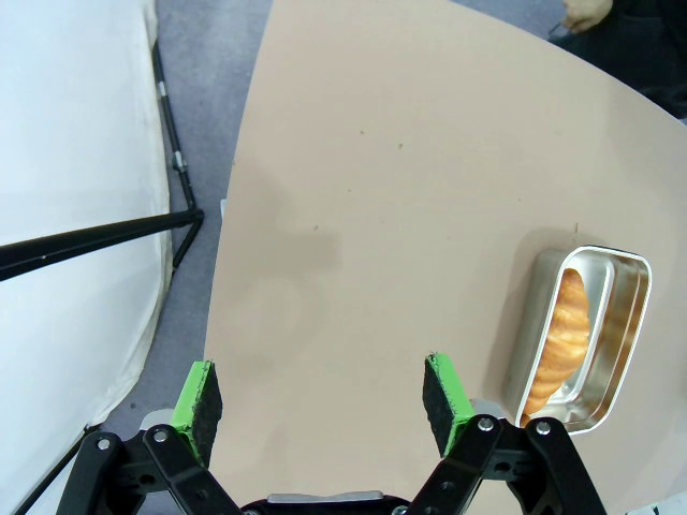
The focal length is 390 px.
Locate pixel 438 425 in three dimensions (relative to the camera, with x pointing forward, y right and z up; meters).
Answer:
(0.118, 0.031, -0.053)

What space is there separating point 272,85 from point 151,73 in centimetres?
99.3

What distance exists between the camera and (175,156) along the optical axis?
107.3 cm

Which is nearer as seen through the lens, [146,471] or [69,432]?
[146,471]

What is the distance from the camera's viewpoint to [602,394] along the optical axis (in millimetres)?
329

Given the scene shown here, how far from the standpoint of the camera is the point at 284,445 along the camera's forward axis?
1.154ft

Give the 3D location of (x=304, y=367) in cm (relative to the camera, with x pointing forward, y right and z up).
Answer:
(33.6, -3.4, -9.2)

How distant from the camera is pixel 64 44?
0.599m

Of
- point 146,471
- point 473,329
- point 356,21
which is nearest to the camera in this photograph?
point 146,471

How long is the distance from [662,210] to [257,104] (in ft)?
1.444

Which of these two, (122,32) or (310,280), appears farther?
(122,32)

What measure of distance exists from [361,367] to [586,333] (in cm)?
21.3

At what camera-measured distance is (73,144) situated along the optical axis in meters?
0.683

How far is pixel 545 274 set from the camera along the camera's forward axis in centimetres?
30.7

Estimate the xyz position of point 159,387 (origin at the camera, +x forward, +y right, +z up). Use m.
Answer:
(1.247, -0.661, -0.449)

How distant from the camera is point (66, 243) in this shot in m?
0.446

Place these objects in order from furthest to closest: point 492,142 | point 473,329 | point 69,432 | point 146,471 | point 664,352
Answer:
point 69,432 > point 664,352 > point 473,329 > point 492,142 > point 146,471

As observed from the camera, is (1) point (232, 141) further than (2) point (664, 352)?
Yes

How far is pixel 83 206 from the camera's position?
740mm

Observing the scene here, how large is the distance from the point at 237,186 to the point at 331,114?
0.309 feet

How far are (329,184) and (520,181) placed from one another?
16.9 cm

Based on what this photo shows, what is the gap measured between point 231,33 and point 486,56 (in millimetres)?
1027

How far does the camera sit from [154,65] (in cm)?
102.3
